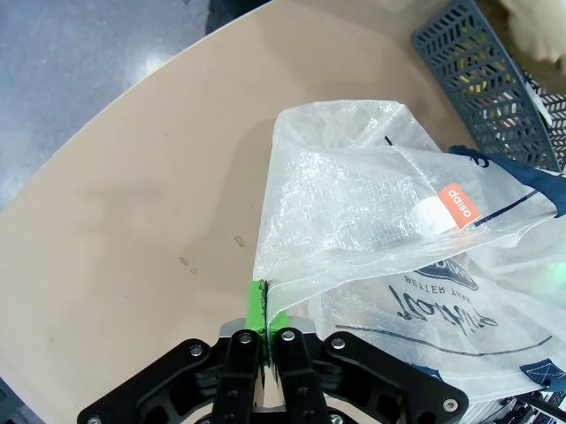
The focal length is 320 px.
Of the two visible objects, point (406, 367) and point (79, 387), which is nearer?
point (406, 367)

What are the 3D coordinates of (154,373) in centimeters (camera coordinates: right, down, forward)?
(-3.9, 4.8, 8.5)

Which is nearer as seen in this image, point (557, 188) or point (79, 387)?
point (557, 188)

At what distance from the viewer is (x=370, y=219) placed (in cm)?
20.4

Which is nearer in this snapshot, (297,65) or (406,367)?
(406,367)

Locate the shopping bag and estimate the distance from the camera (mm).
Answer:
[381,208], 207 mm

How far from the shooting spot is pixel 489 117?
32.0 centimetres

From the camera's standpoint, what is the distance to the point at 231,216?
31.4 centimetres

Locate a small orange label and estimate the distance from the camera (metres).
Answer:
[460, 203], 0.209 metres

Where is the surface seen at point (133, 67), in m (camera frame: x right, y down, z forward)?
(-0.563, -0.563, 1.033)

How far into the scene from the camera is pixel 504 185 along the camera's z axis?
225mm

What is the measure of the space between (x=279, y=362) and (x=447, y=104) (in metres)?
0.396

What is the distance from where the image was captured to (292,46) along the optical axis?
0.313m

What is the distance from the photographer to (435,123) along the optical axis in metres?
0.360

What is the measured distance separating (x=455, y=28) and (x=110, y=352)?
511 millimetres

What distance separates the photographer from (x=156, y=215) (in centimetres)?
29.7

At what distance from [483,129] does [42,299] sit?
564 mm

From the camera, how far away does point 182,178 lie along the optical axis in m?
0.300

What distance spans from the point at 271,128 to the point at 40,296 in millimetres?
312
